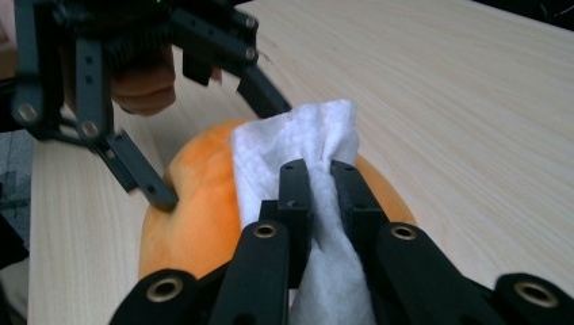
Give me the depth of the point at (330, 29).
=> 0.411 metres
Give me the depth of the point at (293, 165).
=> 0.096 metres
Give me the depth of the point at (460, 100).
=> 0.285 metres
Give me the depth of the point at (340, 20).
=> 0.427 metres
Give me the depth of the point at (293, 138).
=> 0.118 metres
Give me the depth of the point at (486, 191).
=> 0.213 metres
